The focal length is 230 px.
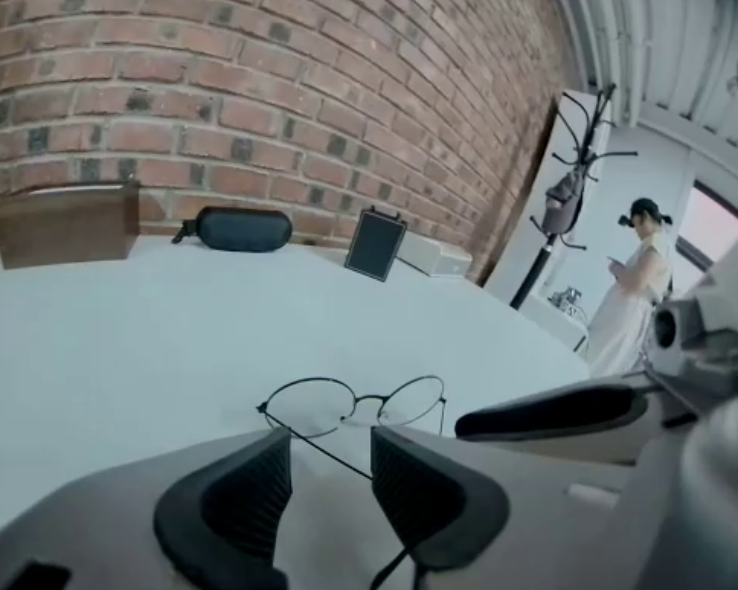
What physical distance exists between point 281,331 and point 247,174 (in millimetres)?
337

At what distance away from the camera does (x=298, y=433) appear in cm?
13.3

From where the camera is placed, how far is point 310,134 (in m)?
0.409

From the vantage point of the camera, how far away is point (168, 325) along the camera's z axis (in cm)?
16.1

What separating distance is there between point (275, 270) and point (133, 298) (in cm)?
20.0

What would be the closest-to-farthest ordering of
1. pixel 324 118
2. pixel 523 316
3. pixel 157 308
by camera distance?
pixel 157 308 < pixel 324 118 < pixel 523 316

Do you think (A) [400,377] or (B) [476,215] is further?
(B) [476,215]

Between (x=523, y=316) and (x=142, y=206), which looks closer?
(x=142, y=206)

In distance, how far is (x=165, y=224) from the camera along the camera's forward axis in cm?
31.4

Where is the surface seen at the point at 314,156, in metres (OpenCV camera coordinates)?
(-0.105, -0.293, 0.440)

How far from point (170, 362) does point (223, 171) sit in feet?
1.195

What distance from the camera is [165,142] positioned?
253mm

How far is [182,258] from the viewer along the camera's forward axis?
268 mm

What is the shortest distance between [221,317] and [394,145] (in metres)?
0.574

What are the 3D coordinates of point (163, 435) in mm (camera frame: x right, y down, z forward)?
(-120, 83, 89)

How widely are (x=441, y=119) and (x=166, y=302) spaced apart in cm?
78.4

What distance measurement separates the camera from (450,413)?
0.203 metres

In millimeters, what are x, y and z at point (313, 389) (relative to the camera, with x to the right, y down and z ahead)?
(-44, 76, 171)

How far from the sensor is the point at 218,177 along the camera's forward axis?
342 mm

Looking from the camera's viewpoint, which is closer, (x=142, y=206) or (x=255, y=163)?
(x=142, y=206)

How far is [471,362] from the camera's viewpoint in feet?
1.001

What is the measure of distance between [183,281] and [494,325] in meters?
0.567

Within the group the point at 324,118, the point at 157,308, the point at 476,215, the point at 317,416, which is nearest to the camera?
the point at 317,416
